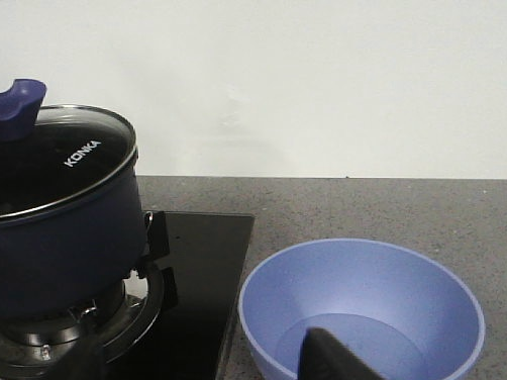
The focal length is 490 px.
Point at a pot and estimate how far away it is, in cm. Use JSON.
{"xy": [23, 209], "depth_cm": 30.6}
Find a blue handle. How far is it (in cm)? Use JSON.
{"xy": [5, 115], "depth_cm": 34.0}
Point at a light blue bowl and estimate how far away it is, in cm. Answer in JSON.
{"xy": [398, 308], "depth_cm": 36.5}
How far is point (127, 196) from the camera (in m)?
0.35
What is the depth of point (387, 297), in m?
0.37
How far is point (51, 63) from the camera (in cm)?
61.5
